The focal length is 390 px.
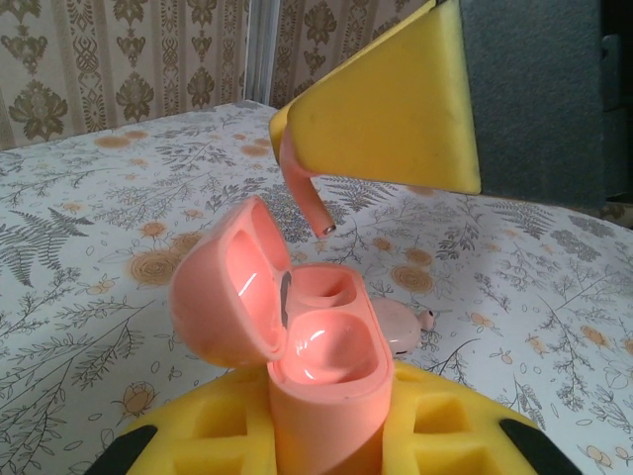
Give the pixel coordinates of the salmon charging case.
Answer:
(321, 381)

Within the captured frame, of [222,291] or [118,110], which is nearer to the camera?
[222,291]

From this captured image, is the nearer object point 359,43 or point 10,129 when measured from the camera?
point 10,129

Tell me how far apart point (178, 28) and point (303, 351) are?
2.216 feet

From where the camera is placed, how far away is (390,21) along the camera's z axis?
64.8cm

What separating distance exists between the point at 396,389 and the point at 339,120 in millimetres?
53

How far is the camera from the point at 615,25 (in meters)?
0.082

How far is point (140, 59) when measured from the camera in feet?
1.863

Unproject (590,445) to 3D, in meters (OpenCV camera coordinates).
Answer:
(0.170, 0.130, 0.240)

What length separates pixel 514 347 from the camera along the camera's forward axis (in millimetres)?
303

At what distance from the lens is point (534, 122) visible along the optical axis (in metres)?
0.073

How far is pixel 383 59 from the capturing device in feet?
0.230

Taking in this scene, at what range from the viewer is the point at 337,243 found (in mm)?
383

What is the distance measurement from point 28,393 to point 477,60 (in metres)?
0.257

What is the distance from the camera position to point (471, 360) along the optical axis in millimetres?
283

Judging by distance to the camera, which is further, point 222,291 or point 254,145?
point 254,145

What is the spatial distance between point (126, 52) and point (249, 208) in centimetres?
58.2

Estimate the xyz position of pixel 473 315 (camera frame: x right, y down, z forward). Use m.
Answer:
(0.131, 0.066, 0.327)
